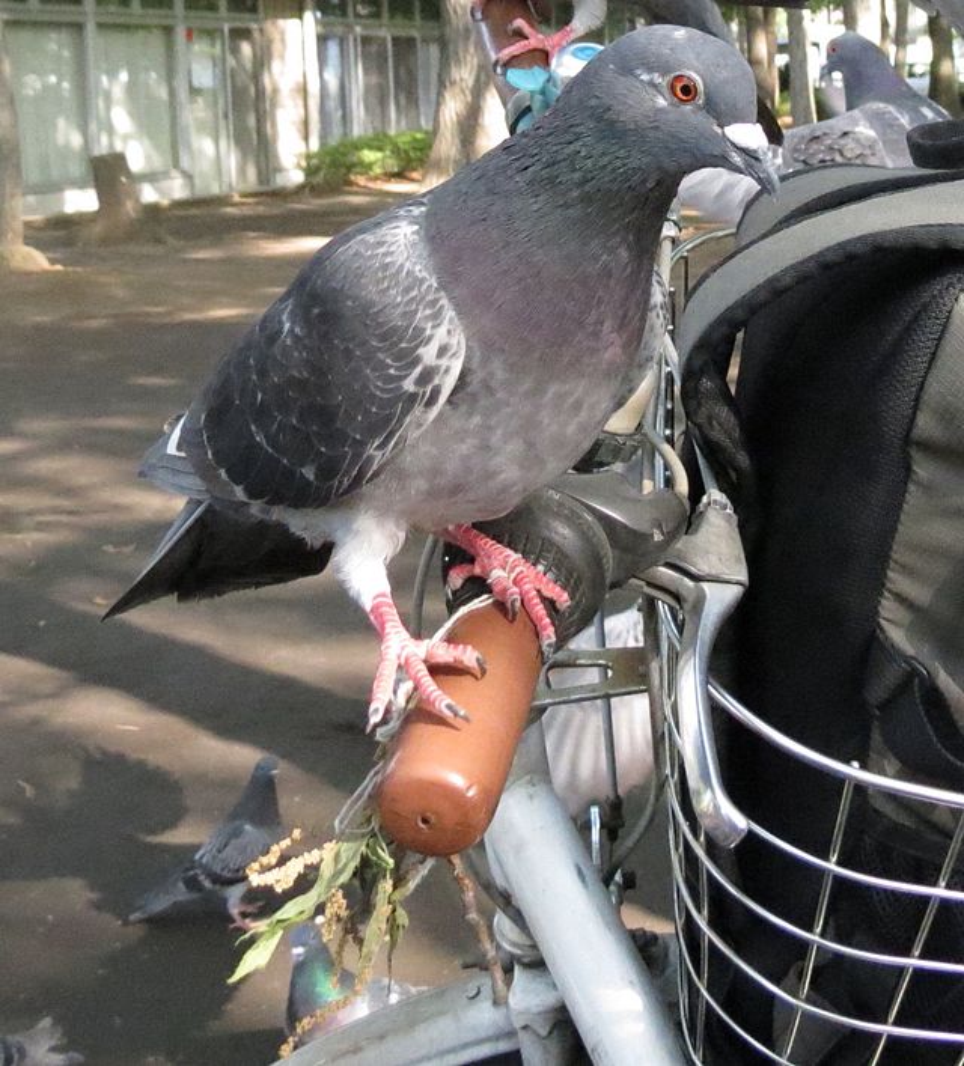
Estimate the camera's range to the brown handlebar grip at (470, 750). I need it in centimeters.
about 62.2 centimeters
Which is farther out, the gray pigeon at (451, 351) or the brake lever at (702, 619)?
the gray pigeon
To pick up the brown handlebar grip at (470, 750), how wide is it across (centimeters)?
about 3.1 centimeters
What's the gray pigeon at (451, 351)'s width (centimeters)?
about 12.6 centimeters
